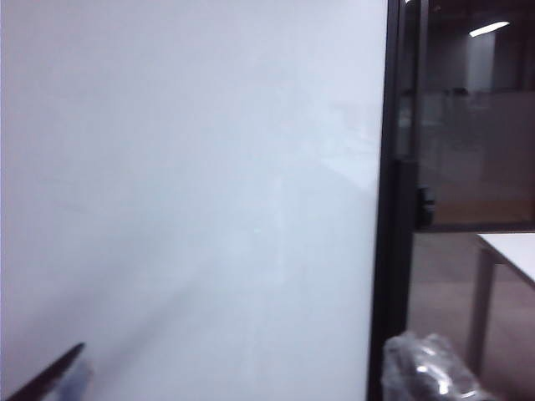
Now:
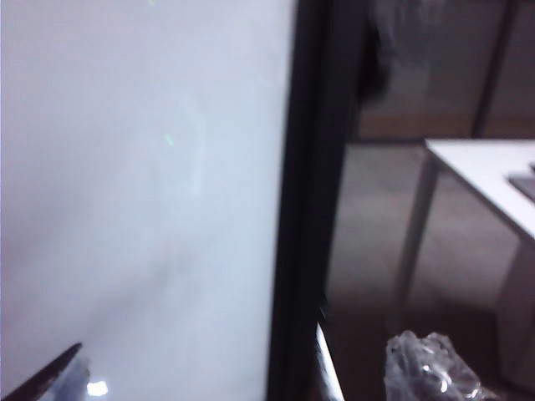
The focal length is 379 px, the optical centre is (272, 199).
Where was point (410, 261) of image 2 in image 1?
[477, 347]
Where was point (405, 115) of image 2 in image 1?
[462, 202]
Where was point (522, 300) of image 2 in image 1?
out of view
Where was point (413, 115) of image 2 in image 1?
[471, 202]
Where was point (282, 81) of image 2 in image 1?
[371, 217]
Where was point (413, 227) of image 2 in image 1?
[476, 312]
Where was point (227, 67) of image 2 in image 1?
[342, 211]
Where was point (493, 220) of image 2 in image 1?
out of view
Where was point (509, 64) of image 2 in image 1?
out of view
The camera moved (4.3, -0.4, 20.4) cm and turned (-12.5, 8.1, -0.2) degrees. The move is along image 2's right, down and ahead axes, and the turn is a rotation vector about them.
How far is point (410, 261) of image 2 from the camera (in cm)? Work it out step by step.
Match in image 1: (477, 347)
Lens distortion: small
Without the rotation = (477, 347) rotated by (12.5, -8.1, 0.2) degrees = (403, 252)
Parallax in y = 252 - 261 = -9 px, too small to triangulate
Depth by eye ~ 126.5 cm
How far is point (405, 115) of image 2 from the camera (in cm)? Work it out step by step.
Match in image 1: (462, 202)
Lens distortion: small
Without the rotation = (462, 202) rotated by (12.5, -8.1, 0.2) degrees = (402, 121)
Parallax in y = 121 - 115 = 6 px, too small to triangulate
Depth by eye ~ 315.5 cm
